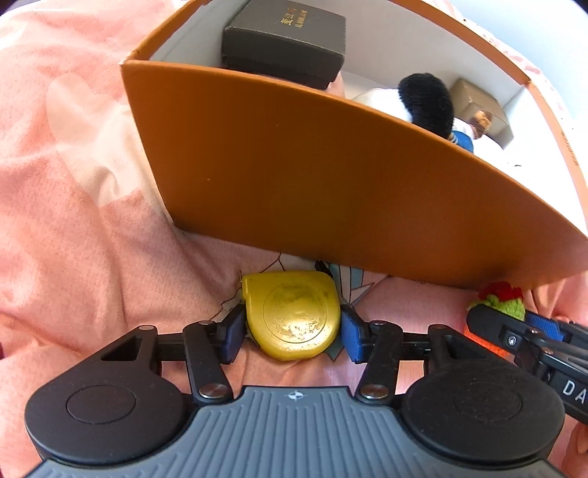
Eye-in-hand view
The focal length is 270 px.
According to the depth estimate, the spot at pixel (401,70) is 252 mm from the camera.
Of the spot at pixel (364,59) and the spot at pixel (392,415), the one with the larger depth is the spot at pixel (364,59).
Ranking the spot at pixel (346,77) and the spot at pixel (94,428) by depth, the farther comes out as the spot at pixel (346,77).
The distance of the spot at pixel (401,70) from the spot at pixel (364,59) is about 44 mm.
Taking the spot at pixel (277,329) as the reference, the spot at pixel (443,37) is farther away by 71 mm.
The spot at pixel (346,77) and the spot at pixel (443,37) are 123 mm apart.
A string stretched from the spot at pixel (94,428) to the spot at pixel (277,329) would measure 92 mm.
